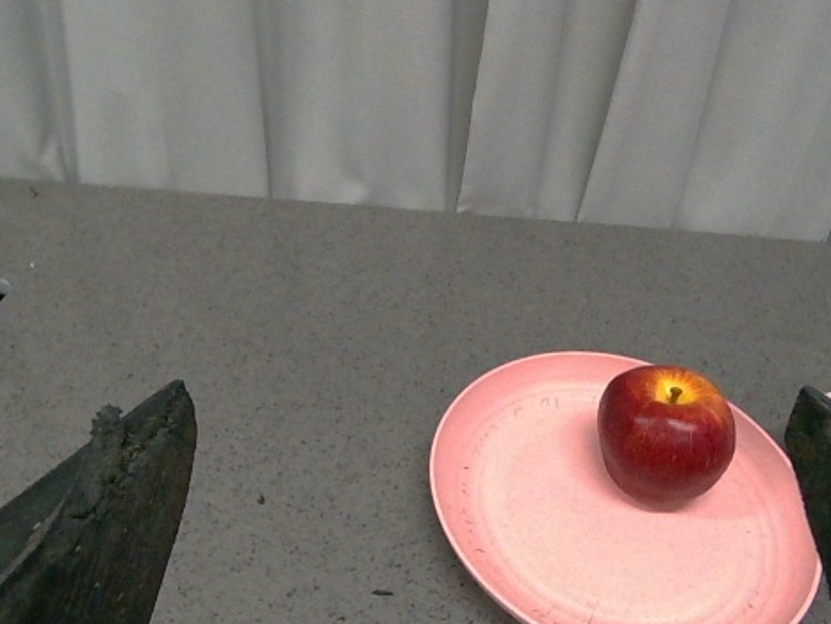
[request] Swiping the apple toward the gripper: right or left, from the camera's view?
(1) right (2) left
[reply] 2
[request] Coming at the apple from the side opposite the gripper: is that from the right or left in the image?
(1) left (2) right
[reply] 2
